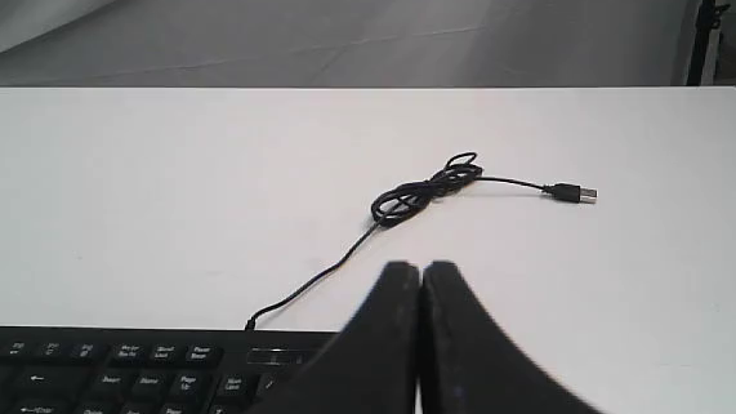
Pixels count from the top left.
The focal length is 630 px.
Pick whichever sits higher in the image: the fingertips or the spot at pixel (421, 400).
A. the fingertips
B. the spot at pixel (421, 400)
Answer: A.
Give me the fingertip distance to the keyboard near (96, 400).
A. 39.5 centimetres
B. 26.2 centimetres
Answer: B.
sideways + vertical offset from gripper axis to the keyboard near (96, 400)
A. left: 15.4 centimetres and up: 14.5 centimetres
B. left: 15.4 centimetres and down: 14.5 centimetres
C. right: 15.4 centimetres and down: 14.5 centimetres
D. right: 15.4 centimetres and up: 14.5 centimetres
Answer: B.
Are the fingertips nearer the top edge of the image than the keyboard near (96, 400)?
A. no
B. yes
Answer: B.
